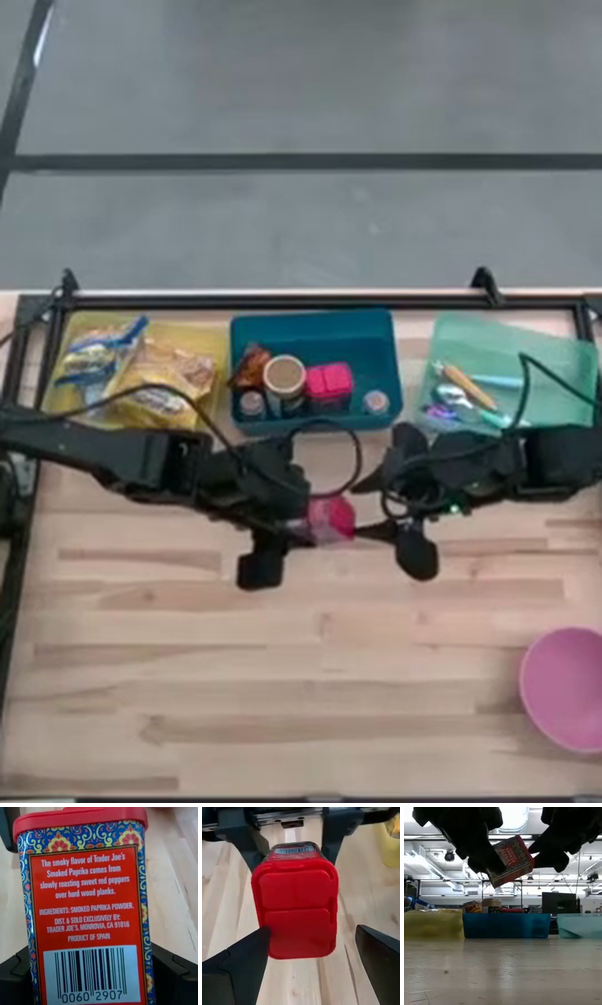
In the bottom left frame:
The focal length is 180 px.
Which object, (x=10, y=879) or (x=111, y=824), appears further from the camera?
(x=10, y=879)

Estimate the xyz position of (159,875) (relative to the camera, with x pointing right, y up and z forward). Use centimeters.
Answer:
(9.6, 4.9, 30.5)

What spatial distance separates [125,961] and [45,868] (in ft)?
0.134

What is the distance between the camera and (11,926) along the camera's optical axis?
8.86 inches

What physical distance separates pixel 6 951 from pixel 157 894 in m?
0.231

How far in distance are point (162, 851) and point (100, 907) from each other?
0.307m

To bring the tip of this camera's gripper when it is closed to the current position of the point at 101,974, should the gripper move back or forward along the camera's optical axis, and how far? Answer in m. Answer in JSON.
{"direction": "back", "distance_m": 0.050}

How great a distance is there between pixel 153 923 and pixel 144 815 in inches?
8.51

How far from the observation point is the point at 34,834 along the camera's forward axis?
5.7 centimetres

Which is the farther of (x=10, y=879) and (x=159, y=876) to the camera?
(x=159, y=876)

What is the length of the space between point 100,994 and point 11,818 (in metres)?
0.098

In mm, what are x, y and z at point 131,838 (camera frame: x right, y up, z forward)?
(11, 22, 61)

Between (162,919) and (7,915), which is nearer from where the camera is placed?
(7,915)

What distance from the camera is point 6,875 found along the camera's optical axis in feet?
0.840

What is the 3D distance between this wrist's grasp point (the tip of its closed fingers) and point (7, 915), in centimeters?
17.0

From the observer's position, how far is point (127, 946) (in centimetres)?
6.1

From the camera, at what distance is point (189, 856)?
1.101 feet

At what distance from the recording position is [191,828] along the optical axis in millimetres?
371

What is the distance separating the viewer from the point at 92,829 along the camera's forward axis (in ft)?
0.195

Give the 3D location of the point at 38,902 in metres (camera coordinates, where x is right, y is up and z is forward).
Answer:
(-0.020, 0.001, 0.058)

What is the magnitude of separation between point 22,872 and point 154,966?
0.201 feet

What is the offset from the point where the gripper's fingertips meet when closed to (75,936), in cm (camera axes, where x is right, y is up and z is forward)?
(-0.2, 1.0, -5.1)

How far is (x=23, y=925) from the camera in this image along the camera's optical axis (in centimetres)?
22.8

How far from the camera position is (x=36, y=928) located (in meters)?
0.057

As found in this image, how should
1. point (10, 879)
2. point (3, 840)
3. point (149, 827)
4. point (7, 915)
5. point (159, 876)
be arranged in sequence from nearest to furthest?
1. point (3, 840)
2. point (7, 915)
3. point (10, 879)
4. point (159, 876)
5. point (149, 827)

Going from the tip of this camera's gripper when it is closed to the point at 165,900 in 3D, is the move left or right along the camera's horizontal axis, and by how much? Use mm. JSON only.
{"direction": "right", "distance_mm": 105}

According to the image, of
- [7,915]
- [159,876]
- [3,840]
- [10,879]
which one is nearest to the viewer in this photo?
[3,840]
